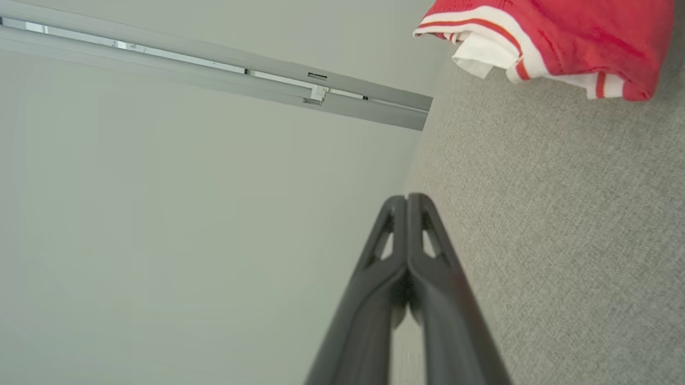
which of the spot at pixel (343, 262) and the spot at pixel (227, 125) does the camera see from farther away
=> spot at pixel (343, 262)
which of the spot at pixel (540, 340) and the spot at pixel (251, 181) does the camera see from farther away
=> spot at pixel (251, 181)
which of the spot at pixel (627, 304) and the spot at pixel (26, 240) does the camera see from farther away
=> spot at pixel (26, 240)
Distance of the spot at pixel (235, 217) from the lens, in inches? Just the number.
=> 35.6
How much distance lies between the spot at pixel (627, 304) and the spot at pixel (26, 240), point to point, in inches? Just the number.
=> 42.7
Now find how far the spot at pixel (251, 181) is from the spot at pixel (235, 217). (Unit: inches) Just the number.
=> 3.8
Let me check the distance from the spot at pixel (343, 262) to the spot at pixel (540, 340). (Unit: inches) Just the number.
=> 30.0
